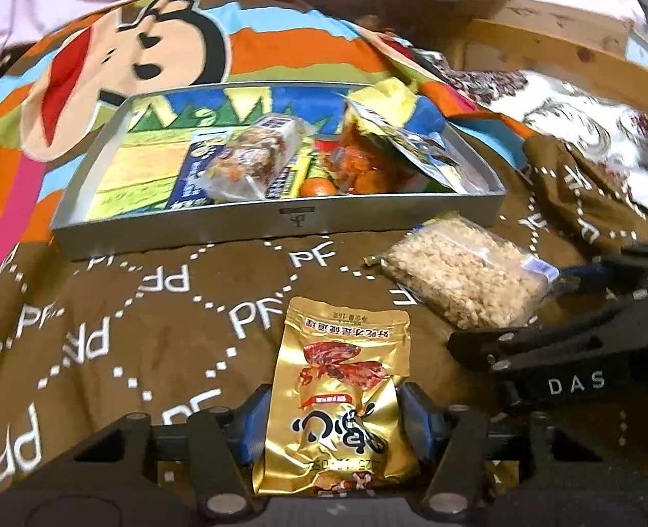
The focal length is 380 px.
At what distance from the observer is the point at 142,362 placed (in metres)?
0.164

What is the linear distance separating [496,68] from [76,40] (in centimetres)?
70.7

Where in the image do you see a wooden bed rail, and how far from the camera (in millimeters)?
(598, 67), 379 millimeters

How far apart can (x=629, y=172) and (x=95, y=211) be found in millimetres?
504

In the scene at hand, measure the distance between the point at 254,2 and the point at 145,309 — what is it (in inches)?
21.98

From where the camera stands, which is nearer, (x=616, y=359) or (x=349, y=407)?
(x=616, y=359)

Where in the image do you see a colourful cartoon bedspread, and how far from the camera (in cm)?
[172,52], 44.0 cm

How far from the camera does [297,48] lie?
47.7cm

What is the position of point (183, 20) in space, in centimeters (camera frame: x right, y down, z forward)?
(-21.8, -38.2, 46.6)

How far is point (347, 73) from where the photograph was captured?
0.472 meters

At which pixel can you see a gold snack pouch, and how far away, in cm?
(340,398), 14.0 cm

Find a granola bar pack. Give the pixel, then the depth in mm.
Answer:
[253,155], 262 mm

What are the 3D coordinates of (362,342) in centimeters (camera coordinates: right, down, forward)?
(1.7, 3.5, 16.5)

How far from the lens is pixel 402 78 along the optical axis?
48.3cm

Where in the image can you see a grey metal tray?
(283, 217)

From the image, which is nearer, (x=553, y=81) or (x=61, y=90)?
(x=61, y=90)

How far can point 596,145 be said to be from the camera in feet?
1.142

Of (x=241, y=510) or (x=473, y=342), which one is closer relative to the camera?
(x=241, y=510)

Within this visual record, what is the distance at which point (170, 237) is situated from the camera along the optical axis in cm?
24.5

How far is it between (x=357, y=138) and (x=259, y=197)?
114 millimetres

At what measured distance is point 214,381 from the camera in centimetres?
16.0

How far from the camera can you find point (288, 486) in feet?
0.384
